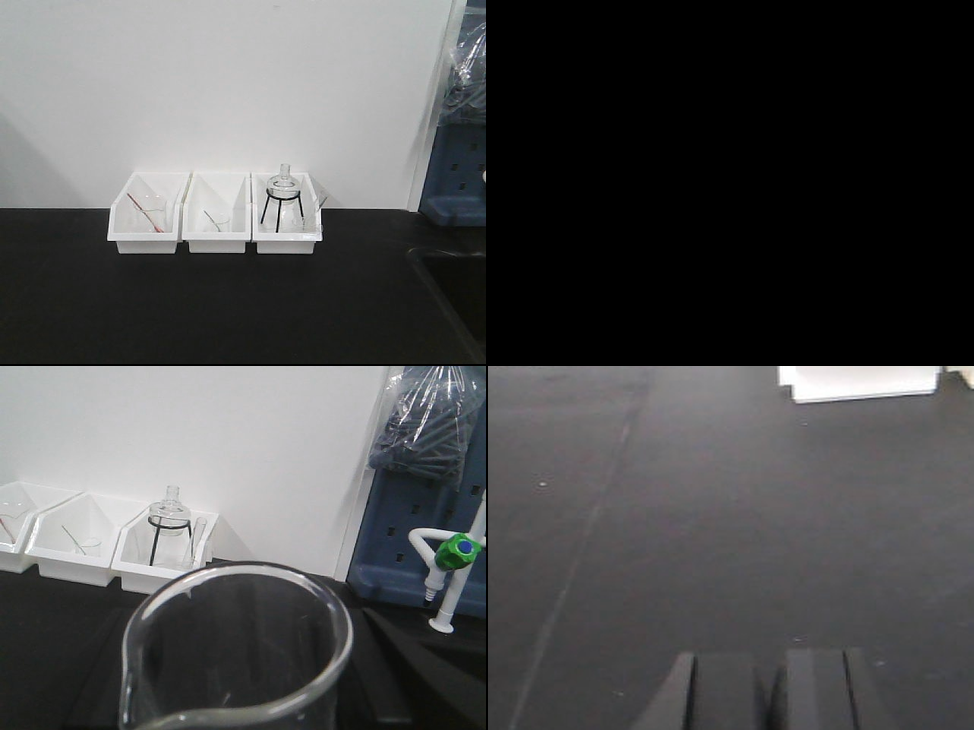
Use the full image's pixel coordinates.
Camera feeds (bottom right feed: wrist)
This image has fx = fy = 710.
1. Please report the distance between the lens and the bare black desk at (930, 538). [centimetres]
43.0 centimetres
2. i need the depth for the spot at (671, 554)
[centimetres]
44.3 centimetres
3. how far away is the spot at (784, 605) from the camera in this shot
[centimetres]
38.8 centimetres
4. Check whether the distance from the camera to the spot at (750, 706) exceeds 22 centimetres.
no
